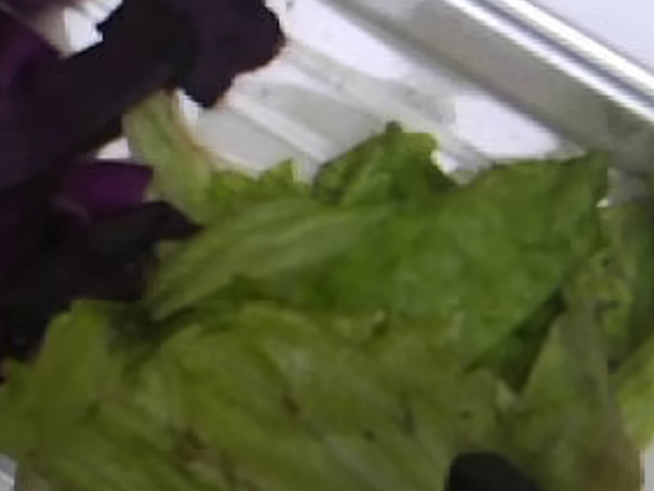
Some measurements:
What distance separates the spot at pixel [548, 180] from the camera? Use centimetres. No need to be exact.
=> 17
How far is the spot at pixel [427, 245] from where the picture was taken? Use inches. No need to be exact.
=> 7
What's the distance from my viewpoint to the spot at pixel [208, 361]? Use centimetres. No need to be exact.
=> 16
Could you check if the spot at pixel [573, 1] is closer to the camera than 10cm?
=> no
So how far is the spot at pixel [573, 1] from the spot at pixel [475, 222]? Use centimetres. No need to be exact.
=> 4
